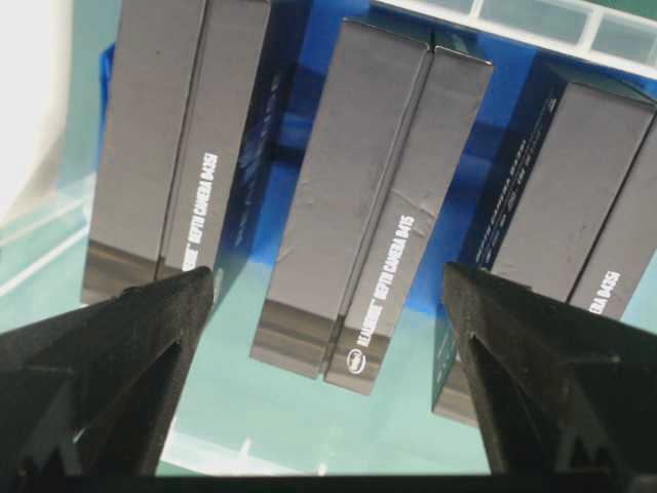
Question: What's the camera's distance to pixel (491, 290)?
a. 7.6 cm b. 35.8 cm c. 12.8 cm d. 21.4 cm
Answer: c. 12.8 cm

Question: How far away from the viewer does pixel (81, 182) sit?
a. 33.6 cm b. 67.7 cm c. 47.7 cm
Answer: a. 33.6 cm

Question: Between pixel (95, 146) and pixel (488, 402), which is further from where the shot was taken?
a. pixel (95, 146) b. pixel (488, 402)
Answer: a. pixel (95, 146)

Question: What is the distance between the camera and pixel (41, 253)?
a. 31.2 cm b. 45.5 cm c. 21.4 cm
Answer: a. 31.2 cm

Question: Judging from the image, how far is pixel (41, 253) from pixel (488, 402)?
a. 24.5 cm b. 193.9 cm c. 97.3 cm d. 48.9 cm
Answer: a. 24.5 cm

